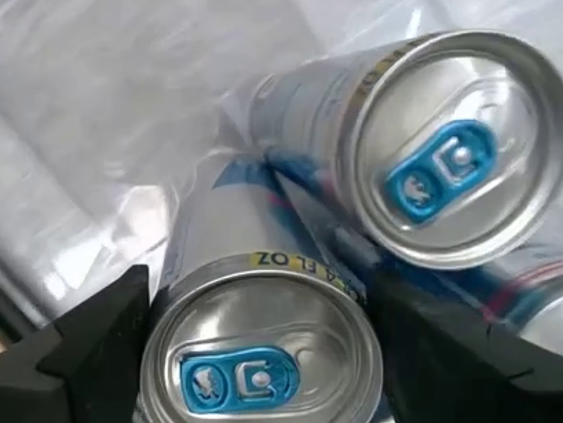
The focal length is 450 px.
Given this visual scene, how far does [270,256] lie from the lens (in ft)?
0.32

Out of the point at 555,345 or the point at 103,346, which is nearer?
the point at 103,346

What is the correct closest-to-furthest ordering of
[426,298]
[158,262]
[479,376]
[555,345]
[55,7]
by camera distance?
[479,376] < [426,298] < [555,345] < [55,7] < [158,262]

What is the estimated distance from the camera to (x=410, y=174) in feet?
0.34

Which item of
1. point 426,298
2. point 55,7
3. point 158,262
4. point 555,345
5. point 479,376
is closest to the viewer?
point 479,376

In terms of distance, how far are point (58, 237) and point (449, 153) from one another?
0.646ft

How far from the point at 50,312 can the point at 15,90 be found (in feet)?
0.39

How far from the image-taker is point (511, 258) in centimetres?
13.4

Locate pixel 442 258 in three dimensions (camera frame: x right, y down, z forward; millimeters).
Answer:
(37, 11, 109)

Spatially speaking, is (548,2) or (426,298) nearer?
(426,298)

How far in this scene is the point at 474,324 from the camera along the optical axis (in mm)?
80

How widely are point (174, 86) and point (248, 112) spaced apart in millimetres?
40

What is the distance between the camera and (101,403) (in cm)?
7.2

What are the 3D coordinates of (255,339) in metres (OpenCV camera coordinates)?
(-0.006, 0.027, 0.095)

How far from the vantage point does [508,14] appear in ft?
0.80

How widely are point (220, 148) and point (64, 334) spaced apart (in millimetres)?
171

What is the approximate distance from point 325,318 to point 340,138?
40mm

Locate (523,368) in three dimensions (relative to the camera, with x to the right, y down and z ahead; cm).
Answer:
(3.3, 2.2, 6.6)

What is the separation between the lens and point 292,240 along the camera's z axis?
0.11 metres

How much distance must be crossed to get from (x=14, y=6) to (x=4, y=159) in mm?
73

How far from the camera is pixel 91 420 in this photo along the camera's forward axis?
68mm

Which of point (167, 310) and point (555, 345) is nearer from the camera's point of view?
point (167, 310)

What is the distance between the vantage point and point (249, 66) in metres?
0.22
